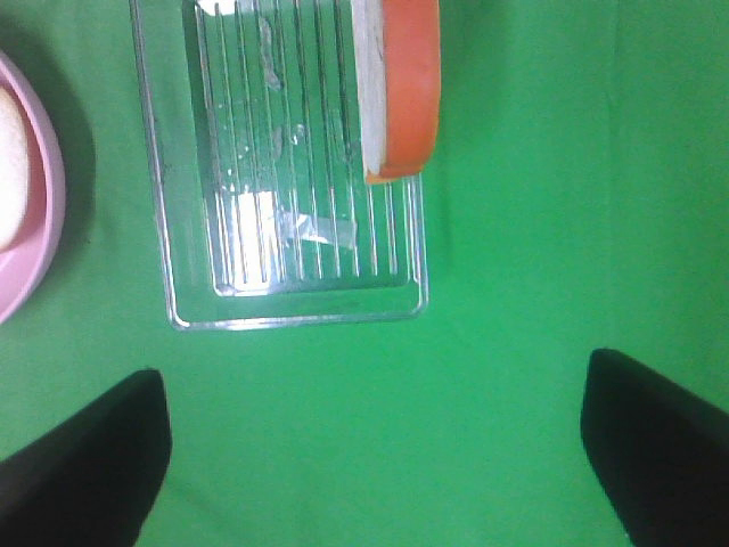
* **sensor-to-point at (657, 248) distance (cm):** 32
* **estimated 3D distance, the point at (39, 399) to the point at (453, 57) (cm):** 33
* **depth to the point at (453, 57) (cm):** 32
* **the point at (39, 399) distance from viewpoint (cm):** 36
